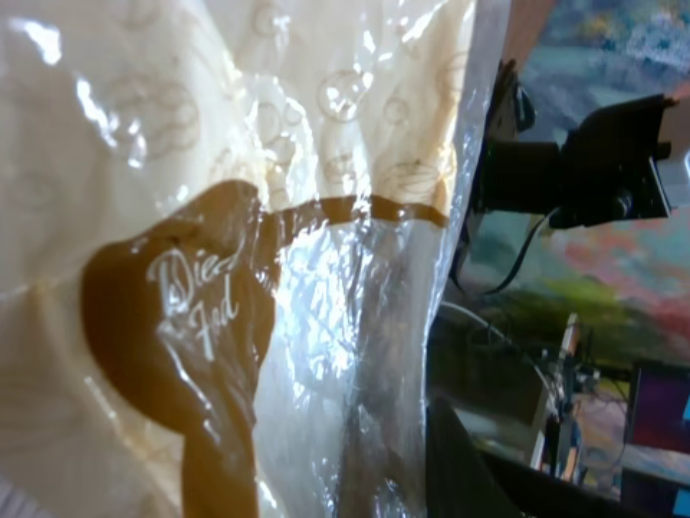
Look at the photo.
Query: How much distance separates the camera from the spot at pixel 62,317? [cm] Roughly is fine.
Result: Maybe 14 cm.
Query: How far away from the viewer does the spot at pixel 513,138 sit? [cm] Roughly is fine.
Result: That's 48 cm.
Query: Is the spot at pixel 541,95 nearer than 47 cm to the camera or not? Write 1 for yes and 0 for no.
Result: 0
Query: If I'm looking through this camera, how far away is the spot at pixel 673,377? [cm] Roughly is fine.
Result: The depth is 137 cm.
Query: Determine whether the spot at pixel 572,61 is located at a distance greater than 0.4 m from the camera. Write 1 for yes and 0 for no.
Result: 1
